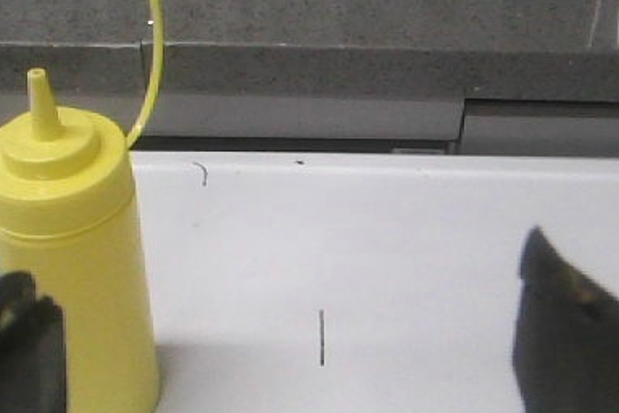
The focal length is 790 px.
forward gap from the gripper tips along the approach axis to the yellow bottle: 7.0 in
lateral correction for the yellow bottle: left
